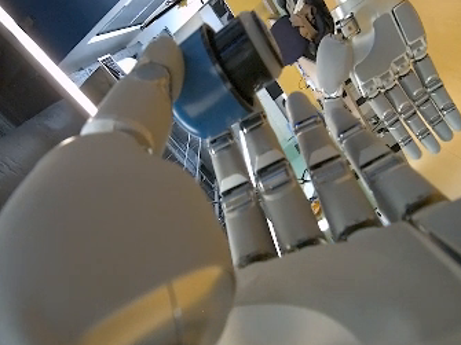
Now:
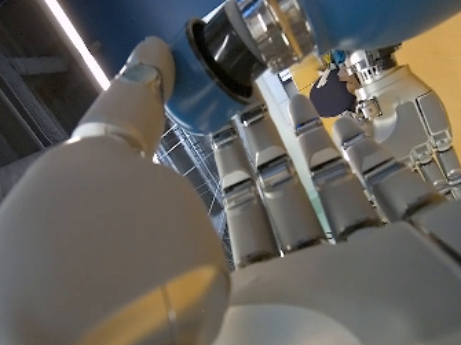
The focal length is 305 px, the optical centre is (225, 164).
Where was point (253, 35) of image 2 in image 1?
moved
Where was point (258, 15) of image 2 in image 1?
moved
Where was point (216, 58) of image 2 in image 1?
moved
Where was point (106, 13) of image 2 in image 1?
out of view
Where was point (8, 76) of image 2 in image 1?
out of view
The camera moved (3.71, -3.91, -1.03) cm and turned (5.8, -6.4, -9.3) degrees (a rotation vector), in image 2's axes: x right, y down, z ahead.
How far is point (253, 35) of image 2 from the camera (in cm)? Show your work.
Same point in image 1: it moved, so can't triangulate
Depth by eye ≈ 12.1 cm
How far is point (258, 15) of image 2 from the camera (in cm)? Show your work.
Same point in image 1: it moved, so can't triangulate
Depth by eye ≈ 12.0 cm
